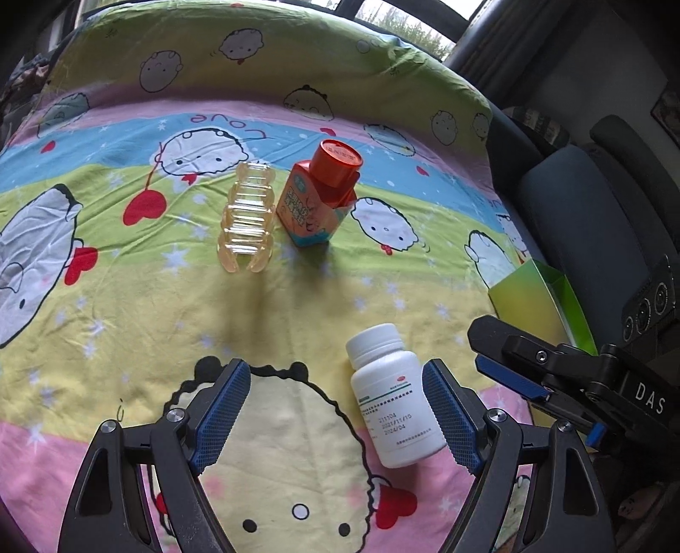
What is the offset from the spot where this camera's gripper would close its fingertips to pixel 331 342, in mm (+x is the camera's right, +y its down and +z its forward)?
(-3, 0, 46)

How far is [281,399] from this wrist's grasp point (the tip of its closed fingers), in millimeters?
46

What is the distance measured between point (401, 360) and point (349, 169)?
4.85 inches

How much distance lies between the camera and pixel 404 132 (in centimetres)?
44.0

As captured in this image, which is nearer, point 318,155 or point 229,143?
point 318,155

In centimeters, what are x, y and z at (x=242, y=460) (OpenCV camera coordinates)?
(-5.2, 9.3, 11.6)

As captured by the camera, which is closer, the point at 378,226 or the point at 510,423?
the point at 510,423

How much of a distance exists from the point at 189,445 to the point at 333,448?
100mm

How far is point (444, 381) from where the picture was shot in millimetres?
93

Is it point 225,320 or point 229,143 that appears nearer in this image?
point 225,320

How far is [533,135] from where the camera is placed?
64.7 centimetres

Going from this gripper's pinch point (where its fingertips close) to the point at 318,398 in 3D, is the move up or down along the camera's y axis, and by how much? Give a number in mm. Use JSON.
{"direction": "down", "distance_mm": 31}

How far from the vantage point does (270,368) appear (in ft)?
0.499

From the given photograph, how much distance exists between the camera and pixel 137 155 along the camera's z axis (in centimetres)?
18.7

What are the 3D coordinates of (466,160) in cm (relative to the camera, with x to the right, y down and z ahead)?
(30.0, -30.3, 49.8)

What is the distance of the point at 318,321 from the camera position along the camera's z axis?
18.0cm

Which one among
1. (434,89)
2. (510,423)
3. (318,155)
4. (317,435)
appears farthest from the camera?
(434,89)

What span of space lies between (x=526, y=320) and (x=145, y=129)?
0.489 metres

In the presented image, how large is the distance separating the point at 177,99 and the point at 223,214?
0.308 m

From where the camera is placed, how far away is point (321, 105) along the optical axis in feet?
1.271

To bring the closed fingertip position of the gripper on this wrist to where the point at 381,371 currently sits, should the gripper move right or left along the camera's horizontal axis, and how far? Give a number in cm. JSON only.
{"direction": "right", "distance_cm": 2.5}

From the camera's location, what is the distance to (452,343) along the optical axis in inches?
8.60

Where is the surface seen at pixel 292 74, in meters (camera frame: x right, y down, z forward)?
(-0.078, -0.376, 0.336)

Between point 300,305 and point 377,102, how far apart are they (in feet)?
1.484

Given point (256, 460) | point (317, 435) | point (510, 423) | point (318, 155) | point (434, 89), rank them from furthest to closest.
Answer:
point (434, 89) → point (318, 155) → point (317, 435) → point (256, 460) → point (510, 423)

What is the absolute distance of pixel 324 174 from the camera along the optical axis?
164 mm

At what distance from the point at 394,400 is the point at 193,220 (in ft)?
0.622
